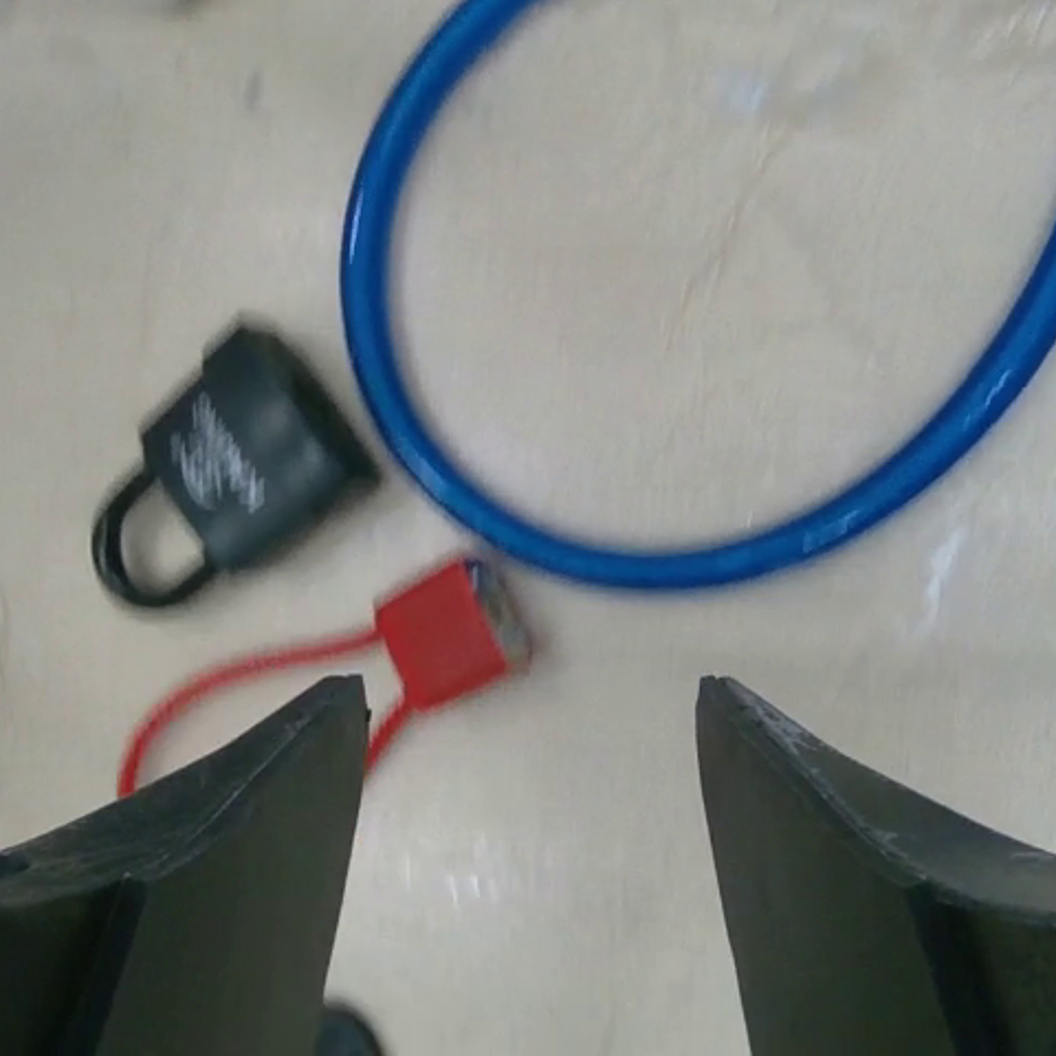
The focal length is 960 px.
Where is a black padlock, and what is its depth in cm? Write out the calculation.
Location: (258, 460)
Edge pixels: (160, 412), (265, 559)
Apparent span = √((265 - 160)² + (559 - 412)²) = 181 px
Actual span ≈ 5.0 cm
Depth = focal length · actual span / apparent span = 960 · 5.0 / 181 = 26.5 cm
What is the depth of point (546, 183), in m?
0.258
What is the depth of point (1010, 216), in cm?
22.7
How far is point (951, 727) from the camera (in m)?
0.230
